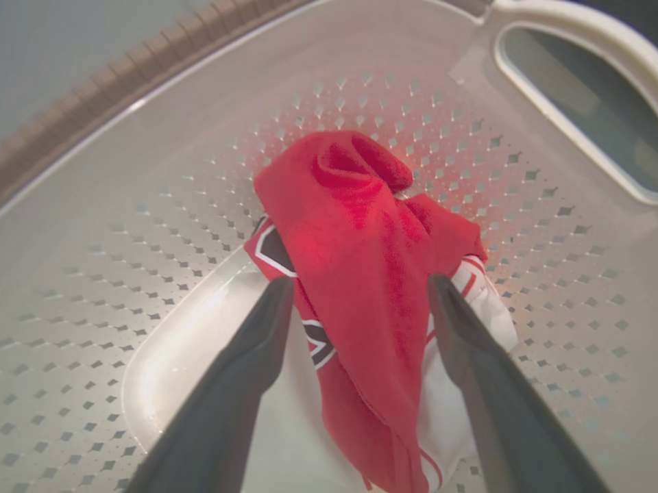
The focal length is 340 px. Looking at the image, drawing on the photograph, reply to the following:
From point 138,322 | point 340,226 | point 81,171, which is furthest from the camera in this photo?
point 138,322

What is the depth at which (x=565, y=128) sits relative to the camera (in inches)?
4.65

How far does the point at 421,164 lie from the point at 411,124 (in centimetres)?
2.5

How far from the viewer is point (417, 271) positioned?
0.496 ft

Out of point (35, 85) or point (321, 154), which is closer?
point (321, 154)

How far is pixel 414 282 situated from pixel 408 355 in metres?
0.031

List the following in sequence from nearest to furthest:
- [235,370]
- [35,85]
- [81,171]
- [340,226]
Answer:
1. [235,370]
2. [81,171]
3. [340,226]
4. [35,85]

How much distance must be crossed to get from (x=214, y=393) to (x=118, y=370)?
0.194 m

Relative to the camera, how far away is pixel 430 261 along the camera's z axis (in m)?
0.164

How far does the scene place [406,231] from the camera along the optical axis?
0.531 feet

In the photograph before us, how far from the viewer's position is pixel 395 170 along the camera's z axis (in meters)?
0.189

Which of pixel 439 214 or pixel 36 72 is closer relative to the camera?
pixel 439 214

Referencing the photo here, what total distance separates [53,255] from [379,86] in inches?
5.96

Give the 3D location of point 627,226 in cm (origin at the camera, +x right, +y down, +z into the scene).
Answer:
(11.9, -0.8, 11.9)

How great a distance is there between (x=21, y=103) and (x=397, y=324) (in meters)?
0.359

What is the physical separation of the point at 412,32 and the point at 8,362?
0.212m

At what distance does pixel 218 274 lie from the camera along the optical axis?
0.761 feet

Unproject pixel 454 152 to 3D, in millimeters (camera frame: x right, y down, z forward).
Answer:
(65, -49, 167)

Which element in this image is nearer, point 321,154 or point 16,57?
point 321,154

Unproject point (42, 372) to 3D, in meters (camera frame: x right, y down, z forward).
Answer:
(-0.132, 0.058, 0.164)

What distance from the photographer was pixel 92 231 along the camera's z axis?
13.8 cm

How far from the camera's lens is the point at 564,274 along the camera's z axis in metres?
0.158

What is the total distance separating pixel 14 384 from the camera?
6.02 inches
